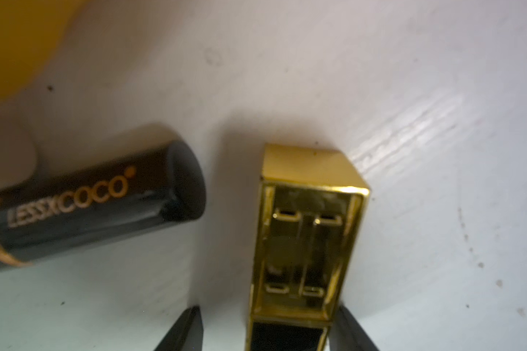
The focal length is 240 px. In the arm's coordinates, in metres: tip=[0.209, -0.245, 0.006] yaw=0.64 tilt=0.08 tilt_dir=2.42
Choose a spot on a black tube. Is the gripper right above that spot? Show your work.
Black tube: pixel (78, 216)
Going straight down, the gripper lands at: (272, 319)
Error right in the picture ≈ -0.044 m
Error up in the picture ≈ 0.054 m
Picture right, in the arm's axes = (cos(yaw), sin(yaw)) = (cos(0.64), sin(0.64)) = (0.802, 0.597)
Picture up, in the arm's axes = (-sin(yaw), cos(yaw)) = (-0.597, 0.802)
Move = error right × picture right + error up × picture up = -0.044 × (0.802, 0.597) + 0.054 × (-0.597, 0.802) = (-0.068, 0.017) m
Target = tip + move = (0.209, -0.245) + (-0.068, 0.017) = (0.141, -0.228) m
Distance to move = √((-0.068)² + 0.017²) = 0.070 m
Lined up (within 0.02 m)? 0.070 ≥ 0.02, so no
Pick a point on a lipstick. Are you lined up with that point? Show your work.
Lipstick: pixel (305, 245)
Going straight down, the gripper lands at: (272, 319)
Error right in the picture ≈ 0.008 m
Error up in the picture ≈ 0.045 m
Picture right, in the arm's axes = (cos(yaw), sin(yaw)) = (cos(0.64), sin(0.64)) = (0.802, 0.597)
Picture up, in the arm's axes = (-sin(yaw), cos(yaw)) = (-0.597, 0.802)
Move = error right × picture right + error up × picture up = 0.008 × (0.802, 0.597) + 0.045 × (-0.597, 0.802) = (-0.020, 0.041) m
Target = tip + move = (0.209, -0.245) + (-0.020, 0.041) = (0.189, -0.204) m
Distance to move = √((-0.020)² + 0.041²) = 0.046 m
Lined up (within 0.02 m)? 0.046 ≥ 0.02, so no
